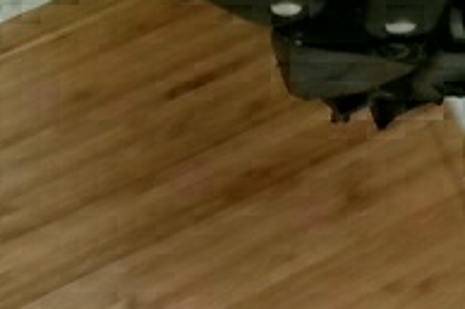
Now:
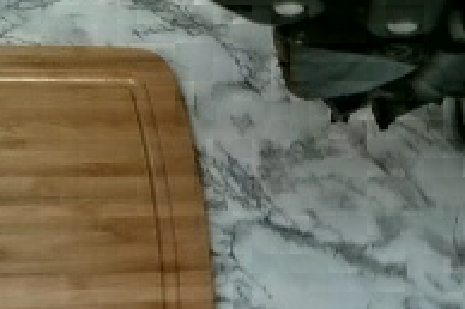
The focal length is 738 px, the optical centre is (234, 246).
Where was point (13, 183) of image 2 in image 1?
[237, 51]
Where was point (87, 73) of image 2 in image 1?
out of view
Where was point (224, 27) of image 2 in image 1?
out of view
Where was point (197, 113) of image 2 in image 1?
out of view
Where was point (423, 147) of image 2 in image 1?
out of view
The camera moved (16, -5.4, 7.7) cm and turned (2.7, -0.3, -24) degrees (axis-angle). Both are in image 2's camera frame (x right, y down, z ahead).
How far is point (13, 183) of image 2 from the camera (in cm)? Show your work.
Match in image 1: (237, 51)
Lens distortion: small
Without the rotation = (237, 51) rotated by (-2.7, 0.3, 24) degrees = (312, 105)
Shift in x = 312 - 13 = 299 px
Pixels from centre = 312 - 234 = 78 px
Depth = (focal length * move right - pixels from centre * move ahead) / shift = (738 * 16 - 78 * 7.7) / 299 = (11808 - 600.6) / 299 = 11207.4 / 299 = 37.5 cm
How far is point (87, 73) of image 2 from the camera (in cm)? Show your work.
Match in image 1: out of view, so can't triangulate
Estimated depth ~ 39.3 cm
